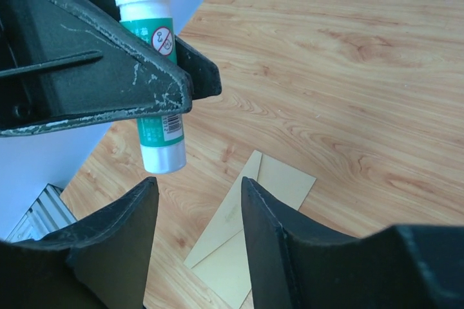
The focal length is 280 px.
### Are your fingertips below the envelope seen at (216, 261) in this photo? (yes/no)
No.

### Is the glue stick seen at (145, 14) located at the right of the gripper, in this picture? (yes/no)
No.

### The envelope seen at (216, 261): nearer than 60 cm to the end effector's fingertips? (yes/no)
Yes.

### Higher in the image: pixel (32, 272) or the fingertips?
The fingertips.

